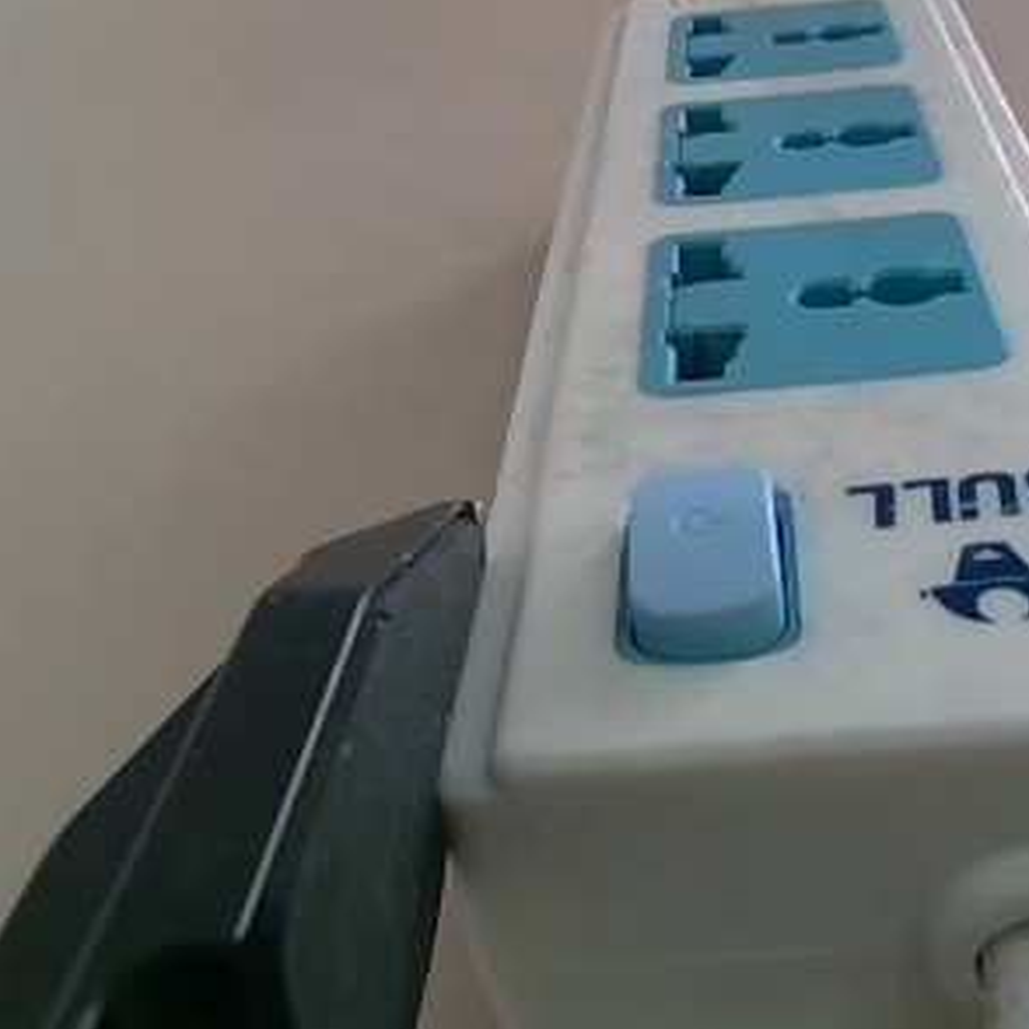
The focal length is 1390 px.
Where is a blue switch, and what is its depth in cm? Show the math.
Location: (698, 572)
Endpoints: (621, 565), (792, 565)
Span in the image = 792 - 621 = 171 px
Actual span ~ 1.2 cm
Distance from the camera = focal length * actual span / span in the image = 1390 * 1.2 / 171 = 9.8 cm
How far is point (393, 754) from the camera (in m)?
0.080
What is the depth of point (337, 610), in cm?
8.0
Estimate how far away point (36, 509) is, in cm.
17.2
